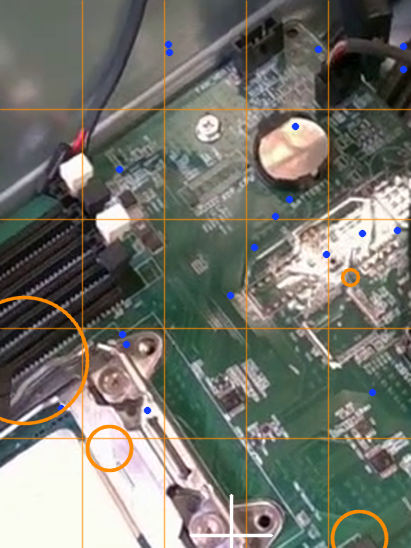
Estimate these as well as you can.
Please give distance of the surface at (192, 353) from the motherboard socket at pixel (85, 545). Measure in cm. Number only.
5.8

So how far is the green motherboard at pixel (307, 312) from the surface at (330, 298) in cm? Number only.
0.7

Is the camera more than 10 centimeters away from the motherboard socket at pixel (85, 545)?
Yes.

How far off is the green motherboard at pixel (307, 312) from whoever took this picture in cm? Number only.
17.9

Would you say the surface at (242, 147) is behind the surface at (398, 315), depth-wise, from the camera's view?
Yes.

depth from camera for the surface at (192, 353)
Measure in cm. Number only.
18.0

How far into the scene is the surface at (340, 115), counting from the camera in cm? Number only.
20.0

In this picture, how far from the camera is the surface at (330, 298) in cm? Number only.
17.9

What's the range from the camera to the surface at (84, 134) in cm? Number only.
19.5

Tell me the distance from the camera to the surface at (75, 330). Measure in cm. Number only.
18.7

